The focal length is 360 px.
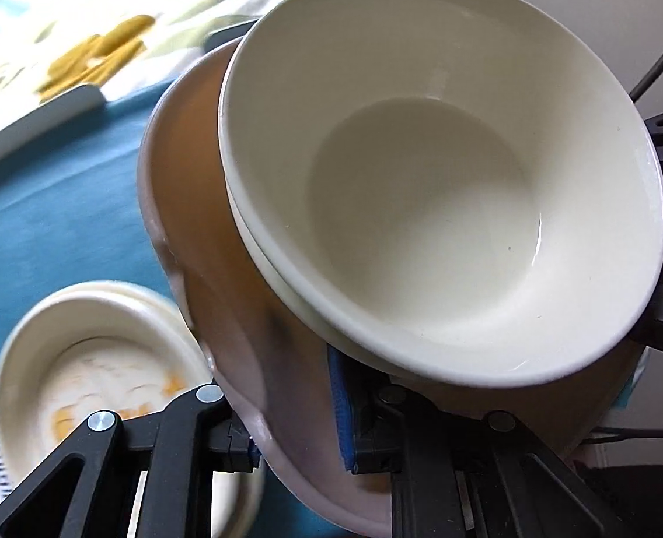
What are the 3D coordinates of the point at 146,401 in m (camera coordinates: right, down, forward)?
(-0.108, 0.082, 0.184)

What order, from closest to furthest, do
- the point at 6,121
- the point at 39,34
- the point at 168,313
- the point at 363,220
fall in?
the point at 363,220
the point at 168,313
the point at 6,121
the point at 39,34

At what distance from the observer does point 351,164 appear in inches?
4.27

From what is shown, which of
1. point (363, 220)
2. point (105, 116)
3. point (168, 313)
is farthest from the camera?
point (105, 116)

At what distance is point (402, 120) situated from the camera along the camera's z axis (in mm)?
113

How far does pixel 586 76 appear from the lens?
7.9 centimetres

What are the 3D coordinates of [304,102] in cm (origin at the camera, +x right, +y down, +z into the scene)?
(-0.7, -4.9, 9.7)

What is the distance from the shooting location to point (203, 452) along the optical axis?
0.063 metres

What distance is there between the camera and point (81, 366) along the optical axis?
0.184 metres

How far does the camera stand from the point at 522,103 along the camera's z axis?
103 mm

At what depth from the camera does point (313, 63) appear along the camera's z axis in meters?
0.093

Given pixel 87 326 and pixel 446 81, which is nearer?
pixel 446 81

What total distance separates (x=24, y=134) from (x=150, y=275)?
8.93 inches

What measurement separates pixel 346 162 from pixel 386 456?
8.4 cm

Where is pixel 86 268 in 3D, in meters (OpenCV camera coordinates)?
(-0.181, 0.003, 0.222)

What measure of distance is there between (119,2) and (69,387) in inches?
34.65

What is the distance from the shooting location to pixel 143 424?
6.8 centimetres

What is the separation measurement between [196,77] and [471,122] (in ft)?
0.310

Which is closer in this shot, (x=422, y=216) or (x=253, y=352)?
(x=253, y=352)

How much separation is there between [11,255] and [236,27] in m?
0.288

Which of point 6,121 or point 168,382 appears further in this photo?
point 6,121

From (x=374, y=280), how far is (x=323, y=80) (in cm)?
6.2

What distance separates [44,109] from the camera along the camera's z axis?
232 mm
